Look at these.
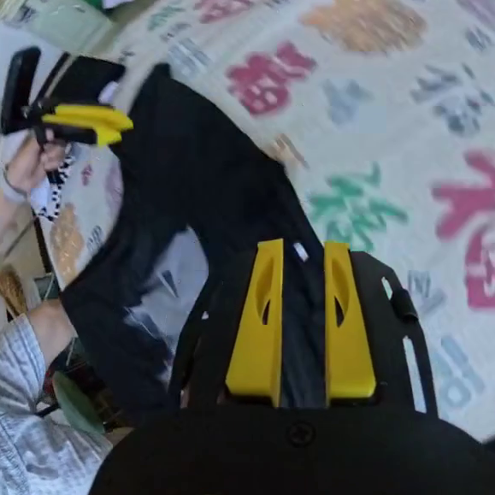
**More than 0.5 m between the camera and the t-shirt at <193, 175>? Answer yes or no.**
no

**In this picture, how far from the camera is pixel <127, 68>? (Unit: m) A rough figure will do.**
0.42 m

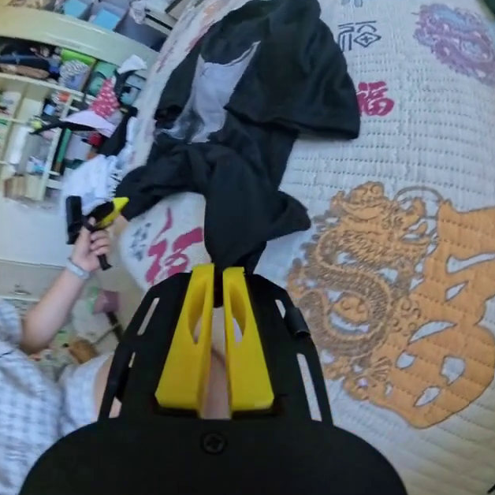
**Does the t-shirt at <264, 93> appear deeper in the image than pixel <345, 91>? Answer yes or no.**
yes

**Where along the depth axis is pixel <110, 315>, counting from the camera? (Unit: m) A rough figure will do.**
1.64 m

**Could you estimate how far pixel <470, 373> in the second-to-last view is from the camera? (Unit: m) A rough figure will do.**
0.19 m

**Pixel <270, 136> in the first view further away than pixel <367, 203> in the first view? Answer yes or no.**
yes

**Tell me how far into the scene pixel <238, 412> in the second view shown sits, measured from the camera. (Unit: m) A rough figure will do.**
0.05 m

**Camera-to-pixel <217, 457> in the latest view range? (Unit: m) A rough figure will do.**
0.04 m

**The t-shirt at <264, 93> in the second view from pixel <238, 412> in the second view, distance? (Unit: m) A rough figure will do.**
0.29 m

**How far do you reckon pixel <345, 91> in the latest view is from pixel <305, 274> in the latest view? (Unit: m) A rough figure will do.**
0.18 m

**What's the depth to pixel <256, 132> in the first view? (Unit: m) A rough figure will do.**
0.30 m

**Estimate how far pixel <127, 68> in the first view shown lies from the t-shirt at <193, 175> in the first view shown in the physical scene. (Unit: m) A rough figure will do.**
0.36 m

